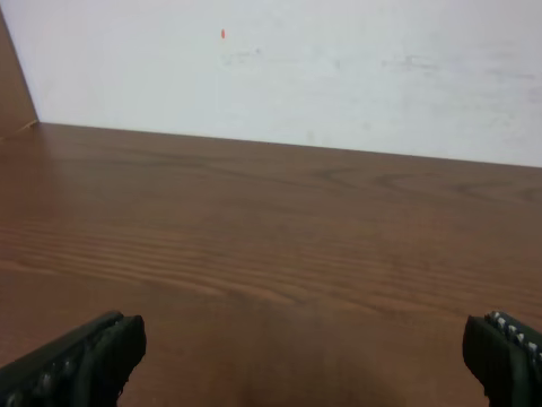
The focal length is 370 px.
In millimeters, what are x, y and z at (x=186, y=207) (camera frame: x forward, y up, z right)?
(455, -5, -100)

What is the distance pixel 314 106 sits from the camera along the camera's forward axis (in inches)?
22.94

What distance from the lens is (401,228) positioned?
0.413 meters

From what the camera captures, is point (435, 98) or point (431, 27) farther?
point (435, 98)

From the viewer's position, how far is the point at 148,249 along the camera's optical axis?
38.7 centimetres

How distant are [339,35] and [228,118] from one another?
0.220 meters

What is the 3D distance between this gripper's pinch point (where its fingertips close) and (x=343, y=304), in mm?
238

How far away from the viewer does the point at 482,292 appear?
0.327m

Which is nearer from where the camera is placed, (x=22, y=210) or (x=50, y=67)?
(x=22, y=210)

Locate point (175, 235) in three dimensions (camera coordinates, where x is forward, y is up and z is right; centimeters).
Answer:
(40.6, -3.5, -10.1)

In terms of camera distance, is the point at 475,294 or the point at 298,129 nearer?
the point at 475,294

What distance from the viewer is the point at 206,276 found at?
35.2cm

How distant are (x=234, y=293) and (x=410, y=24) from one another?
1.426 ft

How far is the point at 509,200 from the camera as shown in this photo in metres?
0.467

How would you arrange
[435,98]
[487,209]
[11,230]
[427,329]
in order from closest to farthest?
[427,329]
[11,230]
[487,209]
[435,98]

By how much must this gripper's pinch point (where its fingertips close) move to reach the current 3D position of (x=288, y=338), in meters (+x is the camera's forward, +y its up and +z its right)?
(0.196, -0.073, 0.006)

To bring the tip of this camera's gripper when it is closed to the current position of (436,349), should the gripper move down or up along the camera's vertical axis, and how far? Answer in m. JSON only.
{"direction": "down", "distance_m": 0.082}

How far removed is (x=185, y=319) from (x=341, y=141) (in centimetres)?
40.1

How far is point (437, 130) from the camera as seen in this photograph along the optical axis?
0.561 metres

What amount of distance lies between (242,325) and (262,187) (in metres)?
0.229

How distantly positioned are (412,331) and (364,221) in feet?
0.530

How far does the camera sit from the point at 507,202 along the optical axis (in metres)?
0.462

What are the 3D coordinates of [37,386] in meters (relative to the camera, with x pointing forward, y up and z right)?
(0.064, -0.030, -0.038)

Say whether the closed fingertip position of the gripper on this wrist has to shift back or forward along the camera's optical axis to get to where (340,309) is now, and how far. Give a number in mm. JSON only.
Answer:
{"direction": "forward", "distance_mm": 219}

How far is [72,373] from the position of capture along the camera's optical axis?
71mm

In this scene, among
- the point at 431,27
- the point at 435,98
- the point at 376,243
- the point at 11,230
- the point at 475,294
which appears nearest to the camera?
the point at 475,294

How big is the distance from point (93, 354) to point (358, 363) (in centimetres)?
23.5
